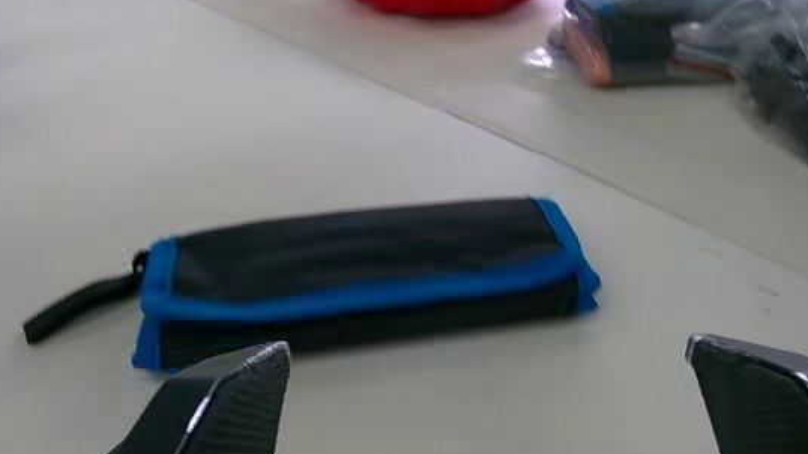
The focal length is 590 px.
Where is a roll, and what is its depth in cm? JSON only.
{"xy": [359, 277], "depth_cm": 20.5}
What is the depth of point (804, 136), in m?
0.316
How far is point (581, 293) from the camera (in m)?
0.210
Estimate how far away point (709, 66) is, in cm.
38.2
